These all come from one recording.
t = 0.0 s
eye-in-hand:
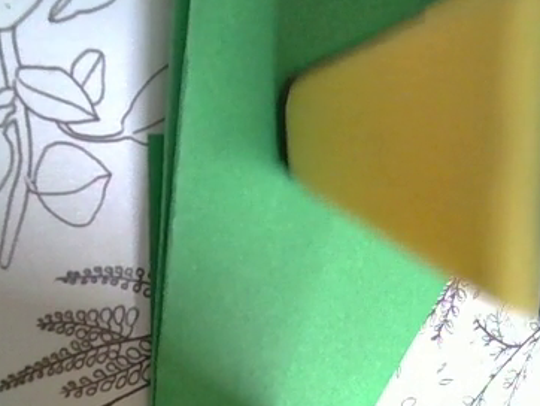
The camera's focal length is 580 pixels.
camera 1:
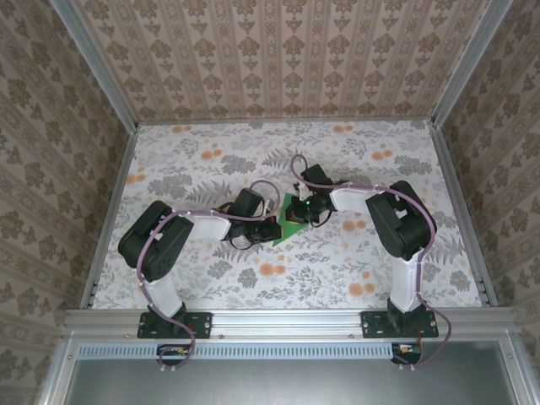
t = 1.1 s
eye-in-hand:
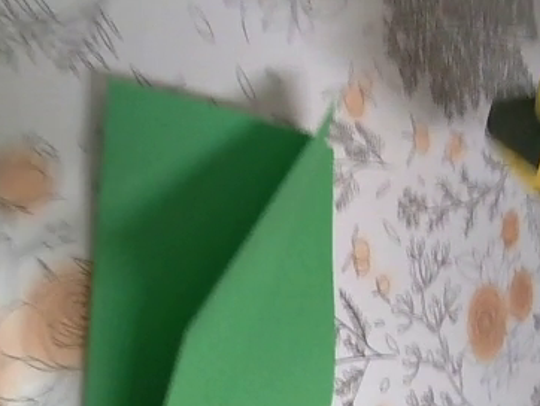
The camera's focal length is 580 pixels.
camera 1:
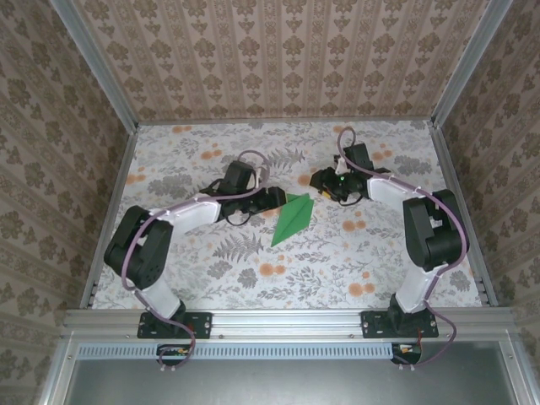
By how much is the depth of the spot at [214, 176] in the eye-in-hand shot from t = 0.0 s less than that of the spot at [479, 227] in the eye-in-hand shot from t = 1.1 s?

9 in.

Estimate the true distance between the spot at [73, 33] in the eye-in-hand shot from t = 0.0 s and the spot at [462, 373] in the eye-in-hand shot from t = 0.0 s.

Approx. 4 in.

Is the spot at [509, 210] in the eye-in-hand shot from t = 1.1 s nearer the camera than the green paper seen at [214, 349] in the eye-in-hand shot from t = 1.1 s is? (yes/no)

No.

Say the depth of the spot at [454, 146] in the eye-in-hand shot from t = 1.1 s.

Approx. 11 in.

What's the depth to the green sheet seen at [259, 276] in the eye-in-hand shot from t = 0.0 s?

Approx. 3 in.

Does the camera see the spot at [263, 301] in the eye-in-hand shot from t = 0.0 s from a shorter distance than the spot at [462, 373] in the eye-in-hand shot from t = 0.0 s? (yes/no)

Yes.

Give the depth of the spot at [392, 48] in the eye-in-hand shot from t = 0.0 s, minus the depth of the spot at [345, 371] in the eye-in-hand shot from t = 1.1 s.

-6 in.

